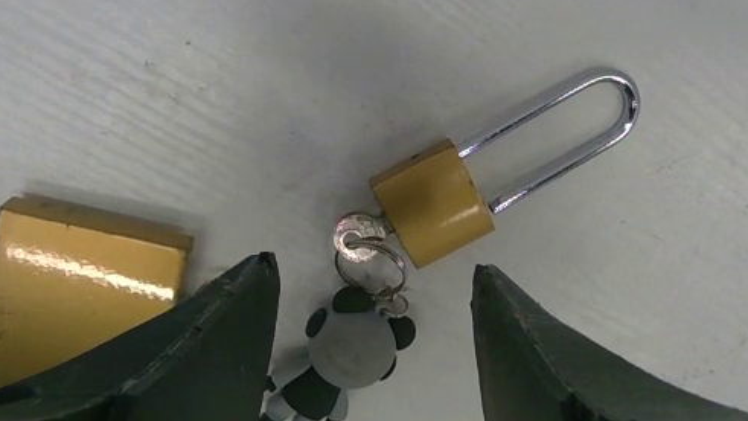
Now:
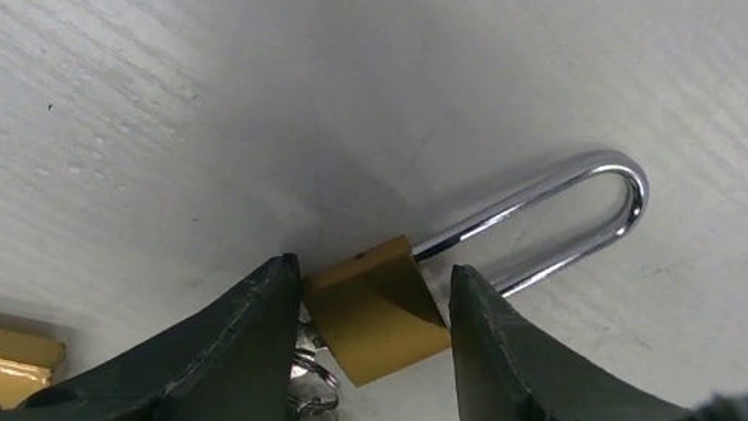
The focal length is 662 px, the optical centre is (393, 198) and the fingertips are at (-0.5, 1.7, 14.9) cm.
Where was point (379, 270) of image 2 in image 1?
[432, 167]
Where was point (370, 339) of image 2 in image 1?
[427, 225]
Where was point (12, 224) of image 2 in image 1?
[154, 140]
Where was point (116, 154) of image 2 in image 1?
[234, 80]
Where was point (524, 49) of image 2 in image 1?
out of view
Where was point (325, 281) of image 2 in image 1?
[390, 177]
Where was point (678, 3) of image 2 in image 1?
out of view
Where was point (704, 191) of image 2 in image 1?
[690, 95]
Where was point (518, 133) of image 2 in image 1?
[536, 51]
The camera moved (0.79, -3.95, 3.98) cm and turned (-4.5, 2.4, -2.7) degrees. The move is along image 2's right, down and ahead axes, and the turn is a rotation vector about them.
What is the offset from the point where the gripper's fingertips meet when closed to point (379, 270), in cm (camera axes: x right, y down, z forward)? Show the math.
In image 1: (432, 167)
Lens distortion: small
Without the rotation = (432, 167) rotated by (4.5, -2.4, 2.7) degrees = (407, 116)
Shift in y = 116 − 270 = -154 px
Pixels from centre = 116 − 198 = -82 px
Depth = (focal length × move down − pixels from centre × move ahead) ÷ shift = (662 × (-3.95) − (-82) × 3.98) ÷ (-154) = (-2614.9 − (-326.36)) ÷ (-154) = -2288.54 ÷ (-154) = 14.9 cm
Right of the camera = (x − centre x) × depth ÷ focal length = (379 − 393) × 14.9 ÷ 662 = -0.3 cm
Down from the camera = (y − centre y) × depth ÷ focal length = (270 − 198) × 14.9 ÷ 662 = 1.6 cm
From the fingertips = (right, down, depth) − fingertips = (-0.3, 1.6, 14.9) − (-0.5, 1.7, 14.9) = (0.2, -0.1, 0.0) cm
Between the fingers? yes
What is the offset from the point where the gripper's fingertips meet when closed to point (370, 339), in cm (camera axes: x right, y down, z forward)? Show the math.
In image 1: (427, 225)
Lens distortion: small
Without the rotation = (427, 225) rotated by (4.5, -2.4, 2.7) degrees = (399, 174)
Shift in y = 174 − 339 = -165 px
Pixels from centre = 174 − 198 = -24 px
Depth = (focal length × move down − pixels from centre × move ahead) ÷ shift = (662 × (-3.95) − (-24) × 3.98) ÷ (-165) = (-2614.9 − (-95.52)) ÷ (-165) = -2519.38 ÷ (-165) = 15.3 cm
Right of the camera = (x − centre x) × depth ÷ focal length = (370 − 393) × 15.3 ÷ 662 = -0.5 cm
Down from the camera = (y − centre y) × depth ÷ focal length = (339 − 198) × 15.3 ÷ 662 = 3.3 cm
From the fingertips = (right, down, depth) − fingertips = (-0.5, 3.3, 15.3) − (-0.5, 1.7, 14.9) = (0.0, 1.6, 0.4) cm
Between the fingers? maybe
